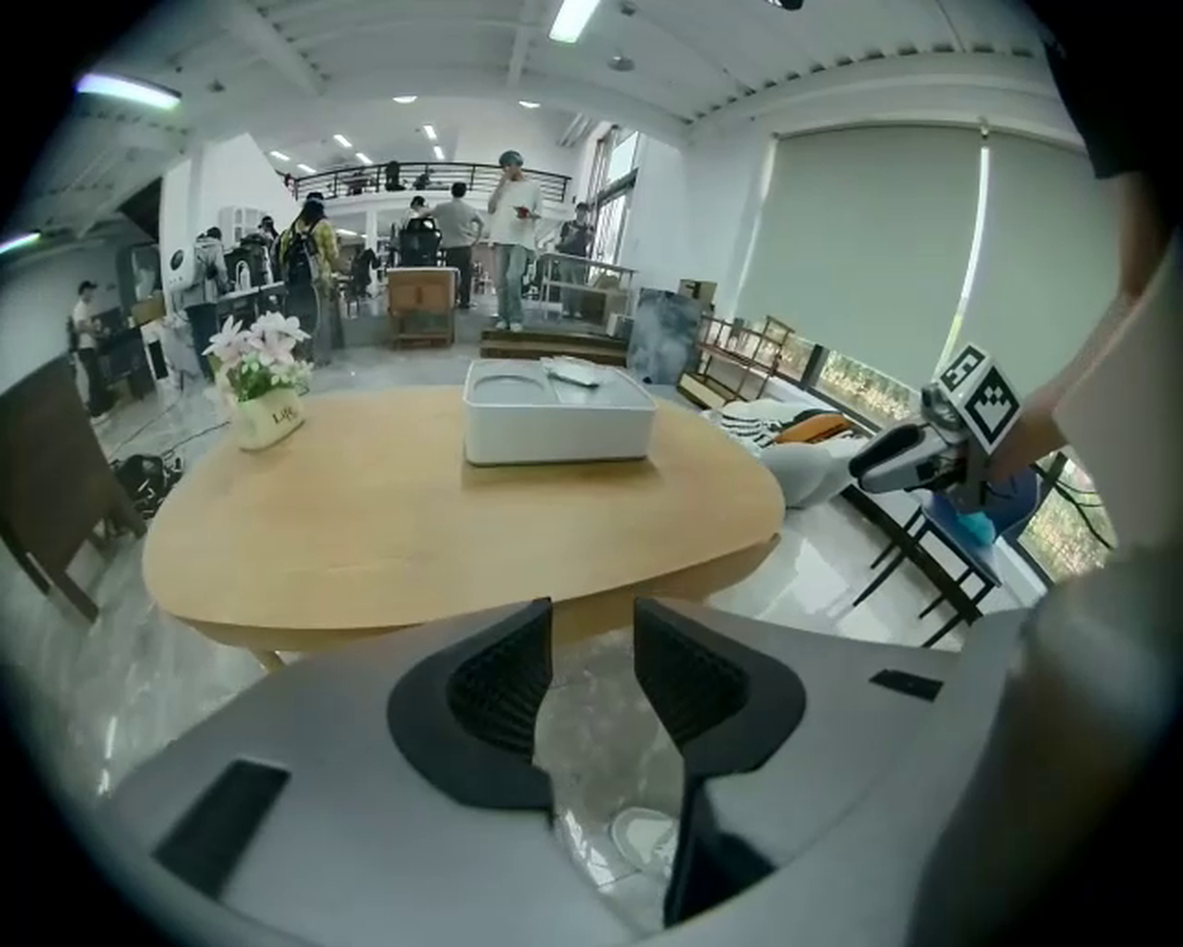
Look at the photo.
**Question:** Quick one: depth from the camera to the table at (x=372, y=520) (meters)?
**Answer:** 0.240 m

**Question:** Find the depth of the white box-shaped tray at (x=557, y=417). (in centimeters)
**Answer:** 33.4 cm

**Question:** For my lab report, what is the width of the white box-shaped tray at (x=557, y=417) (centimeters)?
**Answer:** 24.2 cm

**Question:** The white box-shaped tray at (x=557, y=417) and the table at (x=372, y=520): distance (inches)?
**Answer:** 9.3 in

